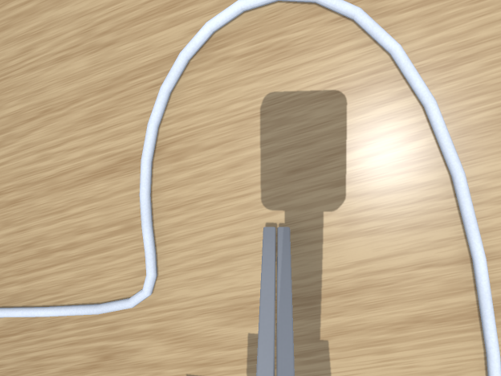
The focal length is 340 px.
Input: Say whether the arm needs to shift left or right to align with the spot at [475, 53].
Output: right
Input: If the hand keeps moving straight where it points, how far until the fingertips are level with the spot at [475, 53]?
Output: roughly 0.033 metres
